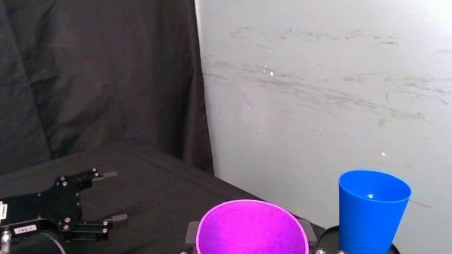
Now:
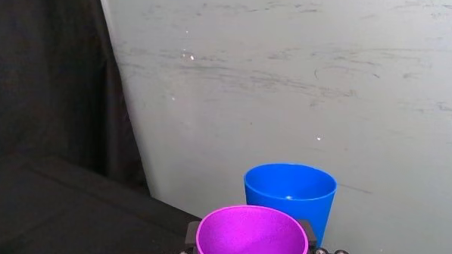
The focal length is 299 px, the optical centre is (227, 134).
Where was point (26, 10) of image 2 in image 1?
[143, 27]
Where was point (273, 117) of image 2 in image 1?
[342, 131]
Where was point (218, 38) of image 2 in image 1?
[298, 59]
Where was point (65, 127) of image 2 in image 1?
[157, 123]
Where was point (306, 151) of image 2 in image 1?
[370, 163]
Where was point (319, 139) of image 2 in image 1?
[383, 154]
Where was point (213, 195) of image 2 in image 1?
[274, 196]
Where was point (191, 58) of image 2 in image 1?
[271, 73]
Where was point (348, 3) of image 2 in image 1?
[424, 39]
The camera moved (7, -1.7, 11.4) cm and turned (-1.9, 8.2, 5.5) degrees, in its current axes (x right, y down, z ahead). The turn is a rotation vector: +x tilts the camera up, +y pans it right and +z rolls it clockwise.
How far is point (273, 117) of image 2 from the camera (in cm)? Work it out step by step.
Match in image 1: (342, 131)
Lens distortion: small
Corrected for the turn = (342, 131) rotated by (1.9, -8.2, -5.5) degrees = (294, 113)
Parallax in x = 294 − 273 = 21 px
Pixels from centre = 294 − 227 = 67 px
Depth = (focal length × move right − pixels from centre × move ahead) / parallax = (299 × 7 − 67 × 11.4) / 21 = (2093 − 763.8) / 21 = 1329.2 / 21 = 63.3 cm
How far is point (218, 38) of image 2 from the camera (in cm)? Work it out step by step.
Match in image 1: (298, 59)
Lens distortion: small
Corrected for the turn = (298, 59) rotated by (1.9, -8.2, -5.5) degrees = (247, 46)
Parallax in x = 247 − 218 = 29 px
Pixels from centre = 247 − 227 = 20 px
Depth = (focal length × move right − pixels from centre × move ahead) / parallax = (299 × 7 − 20 × 11.4) / 29 = (2093 − 228) / 29 = 1865 / 29 = 64.3 cm
